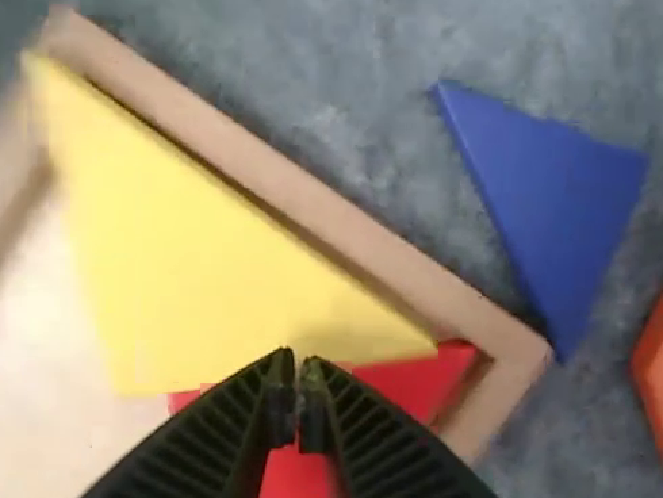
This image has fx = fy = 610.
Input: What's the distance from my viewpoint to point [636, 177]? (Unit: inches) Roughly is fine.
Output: Looks like 5 in.
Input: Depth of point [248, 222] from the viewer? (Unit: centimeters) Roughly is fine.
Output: The depth is 13 cm.
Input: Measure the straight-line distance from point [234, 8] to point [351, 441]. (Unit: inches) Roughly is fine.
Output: I'd say 4 in.
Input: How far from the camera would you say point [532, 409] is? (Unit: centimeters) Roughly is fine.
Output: The camera is 15 cm from point [532, 409].
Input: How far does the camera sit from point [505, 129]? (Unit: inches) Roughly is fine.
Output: Point [505, 129] sits about 5 in away.
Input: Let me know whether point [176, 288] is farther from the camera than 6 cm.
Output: Yes
